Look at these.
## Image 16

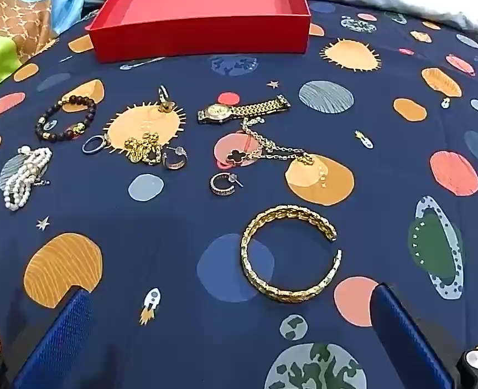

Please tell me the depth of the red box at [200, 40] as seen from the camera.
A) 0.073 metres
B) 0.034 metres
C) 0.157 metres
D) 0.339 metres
D
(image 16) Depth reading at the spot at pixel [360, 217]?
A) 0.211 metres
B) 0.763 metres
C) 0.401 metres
A
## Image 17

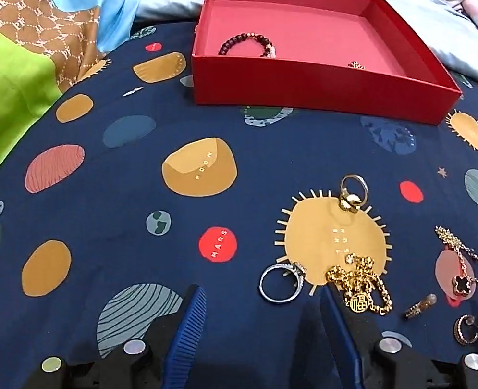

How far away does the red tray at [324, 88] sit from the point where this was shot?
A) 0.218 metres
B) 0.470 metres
A
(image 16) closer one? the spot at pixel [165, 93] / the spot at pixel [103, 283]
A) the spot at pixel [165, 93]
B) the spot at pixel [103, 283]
B
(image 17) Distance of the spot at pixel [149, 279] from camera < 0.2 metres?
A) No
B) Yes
B
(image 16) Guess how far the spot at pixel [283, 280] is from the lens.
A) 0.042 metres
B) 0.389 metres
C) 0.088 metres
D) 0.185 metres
D
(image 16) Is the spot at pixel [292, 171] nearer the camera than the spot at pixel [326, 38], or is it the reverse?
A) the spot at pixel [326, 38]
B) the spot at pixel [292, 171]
B
